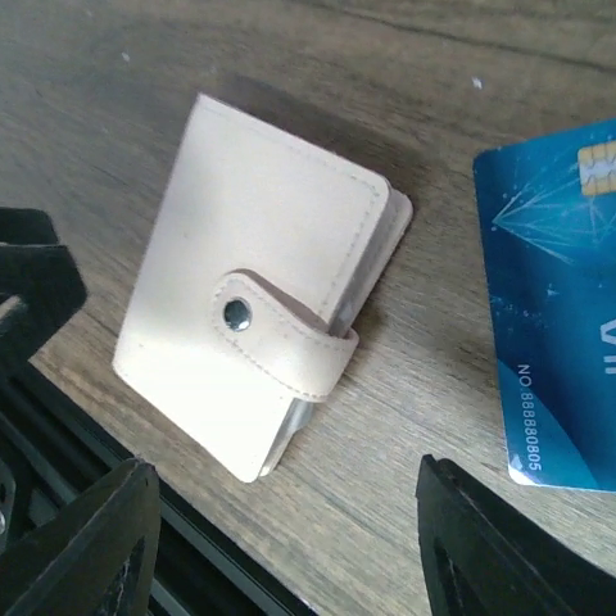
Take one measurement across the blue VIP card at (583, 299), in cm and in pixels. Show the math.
Actual span ≈ 8.5 cm
Edges: (583, 127), (583, 488)
Span in the image = 488 - 127 = 361 px
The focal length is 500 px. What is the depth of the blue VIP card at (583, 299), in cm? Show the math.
Distance = focal length × actual span / span in the image = 500 × 8.5 / 361 = 11.8 cm
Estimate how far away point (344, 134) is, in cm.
14.7
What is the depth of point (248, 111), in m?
0.17
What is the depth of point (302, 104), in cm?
15.3
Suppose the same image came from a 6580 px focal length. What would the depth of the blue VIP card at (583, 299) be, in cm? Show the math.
Distance = focal length × actual span / span in the image = 6580 × 8.5 / 361 = 154.9 cm
